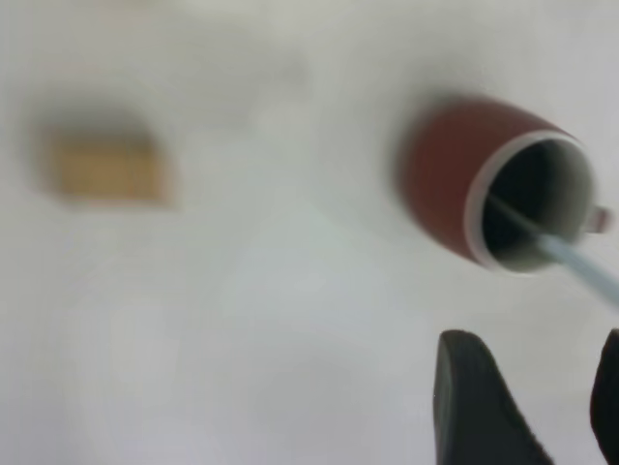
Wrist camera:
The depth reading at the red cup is 13 inches.
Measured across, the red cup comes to 4 inches.
